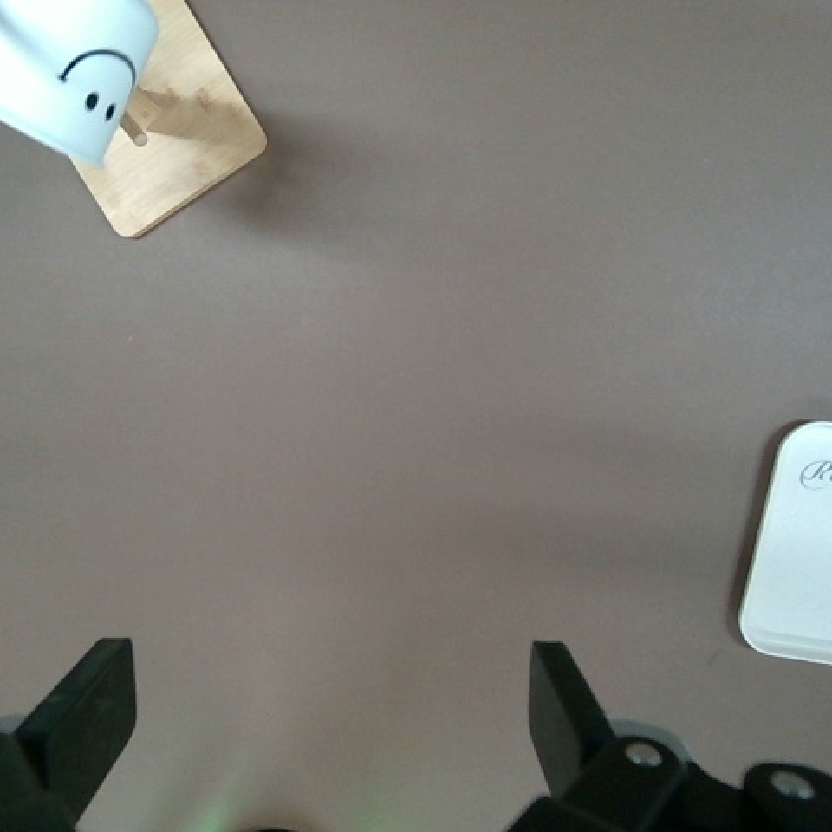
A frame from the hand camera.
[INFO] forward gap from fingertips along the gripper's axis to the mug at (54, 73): 6.6 inches
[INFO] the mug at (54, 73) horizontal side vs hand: left
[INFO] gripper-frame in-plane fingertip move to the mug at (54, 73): left by 5.5 inches, then up by 8.4 inches
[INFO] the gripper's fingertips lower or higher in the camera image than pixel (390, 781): higher
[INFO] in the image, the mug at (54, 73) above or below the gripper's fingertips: above
